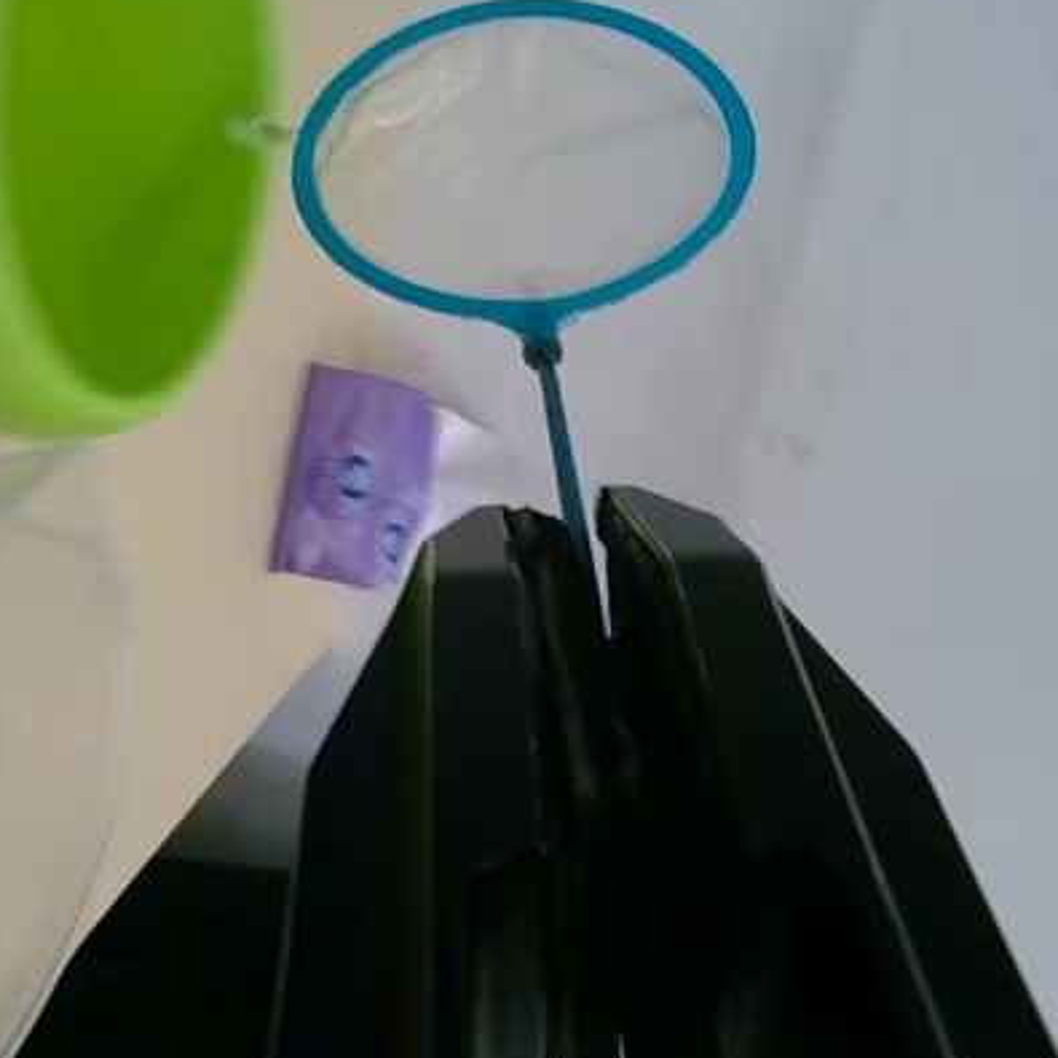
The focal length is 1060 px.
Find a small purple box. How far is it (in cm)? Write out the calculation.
Location: (360, 467)
Edges: (338, 582), (382, 378)
Size in the image = √((382 − 338)² + (582 − 378)²) = 209 px
Actual size ≈ 10.9 cm
Distance = focal length × actual size ÷ size in the image = 1060 × 10.9 ÷ 209 = 55.3 cm
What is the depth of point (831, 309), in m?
0.65
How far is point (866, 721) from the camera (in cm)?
6.5
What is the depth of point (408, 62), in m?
0.19
